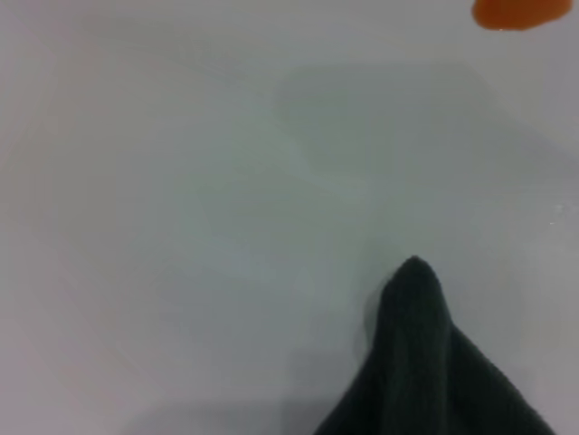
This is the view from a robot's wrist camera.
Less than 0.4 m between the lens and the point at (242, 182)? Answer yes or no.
yes
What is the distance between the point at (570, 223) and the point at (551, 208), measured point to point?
The distance is about 0.010 m.
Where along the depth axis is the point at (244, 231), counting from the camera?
Around 0.250 m.
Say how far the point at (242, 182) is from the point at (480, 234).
About 0.110 m.
